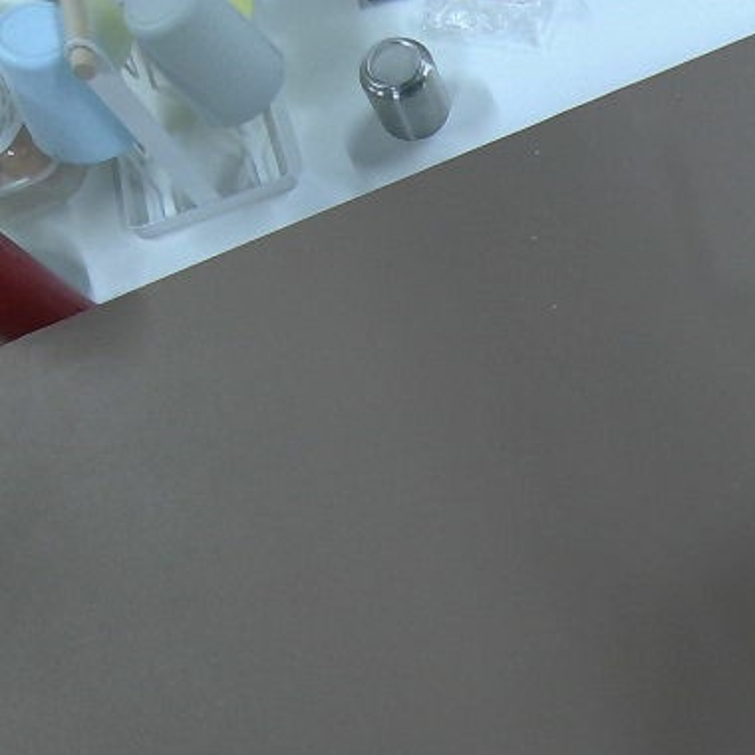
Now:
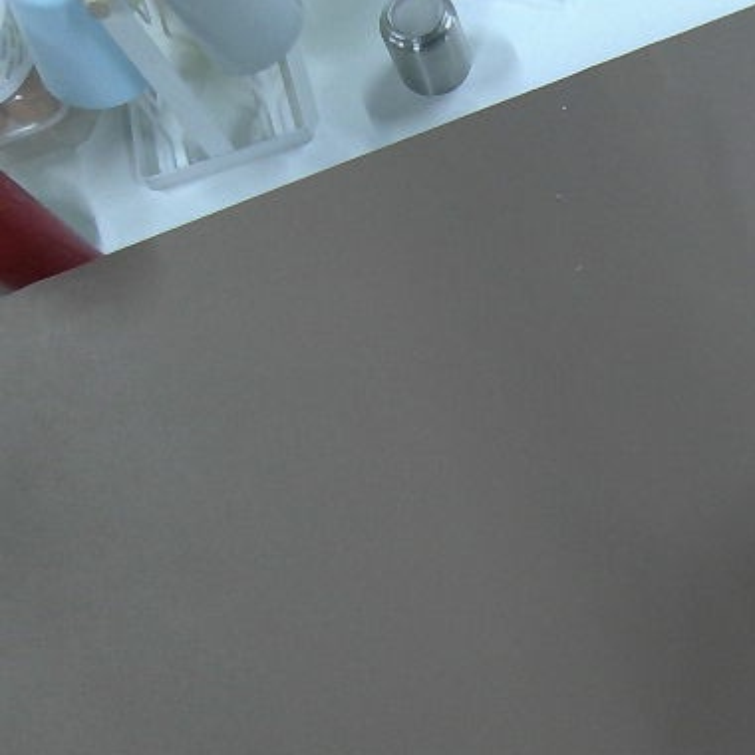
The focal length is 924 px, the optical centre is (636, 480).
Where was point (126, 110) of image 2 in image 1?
[114, 162]
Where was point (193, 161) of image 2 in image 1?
[181, 210]
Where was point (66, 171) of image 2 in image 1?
[57, 223]
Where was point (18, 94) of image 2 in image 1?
[10, 150]
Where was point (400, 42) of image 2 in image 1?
[379, 91]
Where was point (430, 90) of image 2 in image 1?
[411, 135]
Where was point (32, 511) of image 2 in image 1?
[27, 558]
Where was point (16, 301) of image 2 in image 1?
[10, 352]
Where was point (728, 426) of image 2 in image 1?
[702, 457]
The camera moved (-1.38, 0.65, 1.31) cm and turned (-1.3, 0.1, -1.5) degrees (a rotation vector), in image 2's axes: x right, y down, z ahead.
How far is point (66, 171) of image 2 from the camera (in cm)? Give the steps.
Match in image 1: (57, 223)
Lens distortion: small
Corrected for the turn = (57, 223) rotated by (1.3, -0.1, 1.5) degrees = (58, 185)
Shift in y = 185 − 171 = 14 px
Pixels from centre = 185 − 480 = -295 px
Depth = (focal length × move down − pixels from centre × move ahead) ÷ shift = (924 × 0.65 − (-295) × 1.31) ÷ 14 = (600.6 − (-386.45)) ÷ 14 = 987.05 ÷ 14 = 70.5 cm
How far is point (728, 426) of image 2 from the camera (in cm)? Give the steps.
Match in image 1: (702, 457)
Lens distortion: small
Corrected for the turn = (702, 457) rotated by (1.3, -0.1, 1.5) degrees = (701, 438)
Shift in x = 701 − 728 = -27 px
Pixels from centre = 701 − 636 = 65 px
Depth = (focal length × move right − pixels from centre × move ahead) ÷ shift = (924 × (-1.38) − 65 × 1.31) ÷ (-27) = (-1275.12 − 85.15) ÷ (-27) = -1360.27 ÷ (-27) = 50.4 cm
